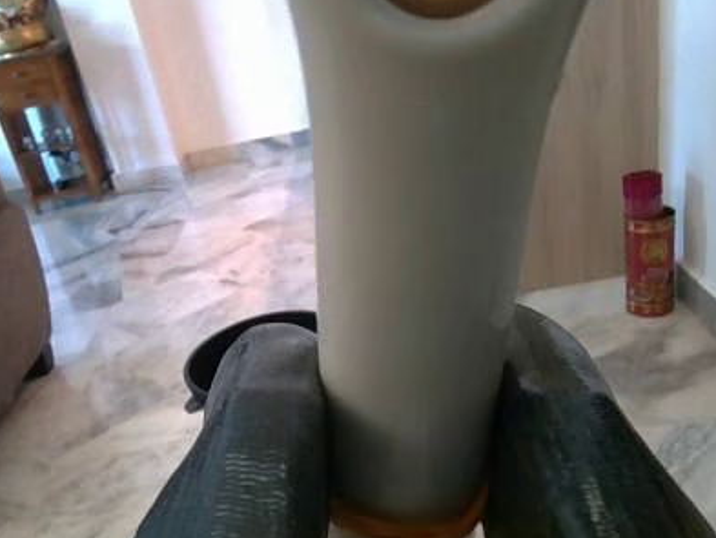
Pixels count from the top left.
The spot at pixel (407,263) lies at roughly 6.7 centimeters from the camera.
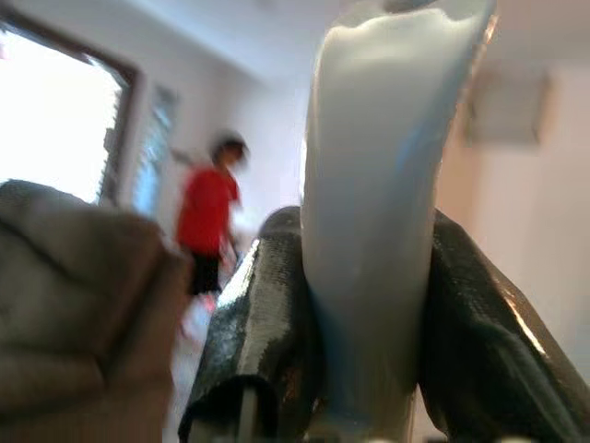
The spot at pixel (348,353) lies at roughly 6.4 centimeters from the camera.
